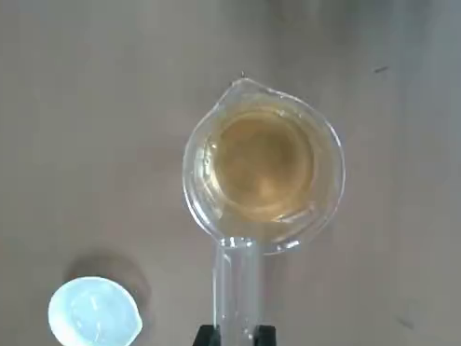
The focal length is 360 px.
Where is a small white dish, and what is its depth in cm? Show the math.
Location: (95, 320)
Endpoints: (48, 317), (140, 317)
Span in the image = 140 - 48 = 92 px
Actual span: about 6.7 cm
Distance from the camera = focal length * actual span / span in the image = 360 * 6.7 / 92 = 26.2 cm
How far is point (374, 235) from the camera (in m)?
0.29
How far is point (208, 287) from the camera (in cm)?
29.0
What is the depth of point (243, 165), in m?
0.25
